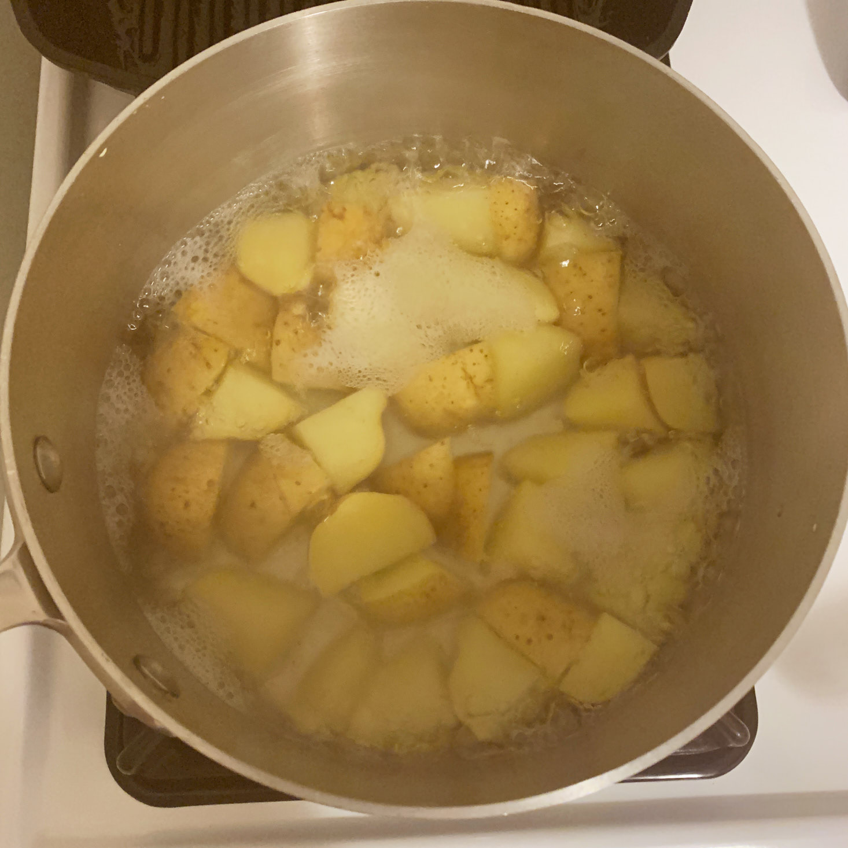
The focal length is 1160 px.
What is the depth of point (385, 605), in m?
0.322
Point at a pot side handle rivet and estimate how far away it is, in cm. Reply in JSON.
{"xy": [47, 463], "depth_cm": 30.4}
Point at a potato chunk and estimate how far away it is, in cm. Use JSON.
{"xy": [252, 615], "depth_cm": 32.2}
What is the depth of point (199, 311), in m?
0.347
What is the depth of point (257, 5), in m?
0.334
